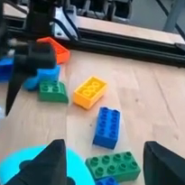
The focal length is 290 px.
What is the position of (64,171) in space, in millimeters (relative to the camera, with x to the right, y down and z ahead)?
(-9, 25, 90)

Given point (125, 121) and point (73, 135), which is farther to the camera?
point (125, 121)

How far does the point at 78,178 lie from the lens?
25.5 cm

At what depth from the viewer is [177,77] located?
617mm

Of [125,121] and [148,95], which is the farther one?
[148,95]

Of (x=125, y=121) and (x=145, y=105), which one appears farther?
(x=145, y=105)

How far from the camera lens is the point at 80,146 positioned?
0.397 meters

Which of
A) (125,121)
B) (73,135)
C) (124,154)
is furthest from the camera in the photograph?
(125,121)

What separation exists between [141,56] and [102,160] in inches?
13.17

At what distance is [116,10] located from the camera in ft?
7.378

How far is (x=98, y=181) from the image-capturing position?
328mm

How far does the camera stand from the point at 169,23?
2.626m

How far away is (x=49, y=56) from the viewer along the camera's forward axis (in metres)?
0.333

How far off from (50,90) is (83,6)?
5.956 feet

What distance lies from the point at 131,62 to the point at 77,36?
0.126 meters

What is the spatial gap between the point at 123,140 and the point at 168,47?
33.7cm

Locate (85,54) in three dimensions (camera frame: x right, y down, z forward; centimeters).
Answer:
(-1.6, -7.8, 60.6)

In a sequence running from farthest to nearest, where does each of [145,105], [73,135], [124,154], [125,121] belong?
1. [145,105]
2. [125,121]
3. [73,135]
4. [124,154]

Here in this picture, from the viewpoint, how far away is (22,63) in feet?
1.084

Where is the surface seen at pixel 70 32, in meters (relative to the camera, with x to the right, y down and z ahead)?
(-0.046, -0.124, 0.611)

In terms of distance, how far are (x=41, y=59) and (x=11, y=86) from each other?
0.052 meters

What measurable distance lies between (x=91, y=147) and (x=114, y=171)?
0.202 feet

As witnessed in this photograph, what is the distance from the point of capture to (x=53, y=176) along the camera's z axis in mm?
74
